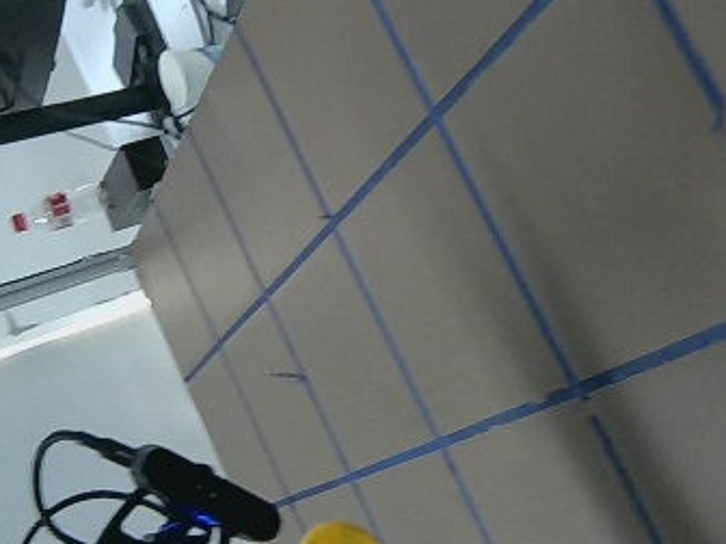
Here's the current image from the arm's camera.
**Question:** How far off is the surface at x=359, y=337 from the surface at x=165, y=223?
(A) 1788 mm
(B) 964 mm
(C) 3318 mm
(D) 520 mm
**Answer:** D

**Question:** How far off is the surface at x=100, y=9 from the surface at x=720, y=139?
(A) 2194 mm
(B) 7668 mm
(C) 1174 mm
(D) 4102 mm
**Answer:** C

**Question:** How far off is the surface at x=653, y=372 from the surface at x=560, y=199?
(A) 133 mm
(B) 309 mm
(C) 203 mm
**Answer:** A

